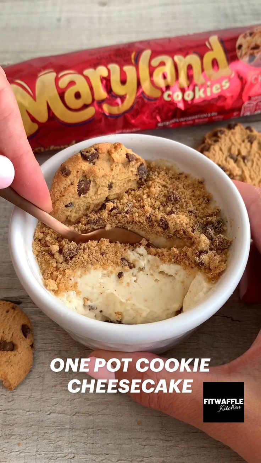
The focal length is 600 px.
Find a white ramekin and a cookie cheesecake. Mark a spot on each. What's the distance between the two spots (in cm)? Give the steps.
White ramekin: pixel (148, 330), depth ≈ 22.2 cm
Cookie cheesecake: pixel (141, 211), depth ≈ 25.1 cm
Gap in the image plane ≈ 4.5 cm
Depth gap = 25.1 - 22.2 = 2.9 cm
Straight-line distance = √(gap in the image plane² + depth gap²) = √(4.5² + 2.9²) = 5.4 cm
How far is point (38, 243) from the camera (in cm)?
24.9
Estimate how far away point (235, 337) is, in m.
0.27
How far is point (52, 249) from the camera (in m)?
0.24
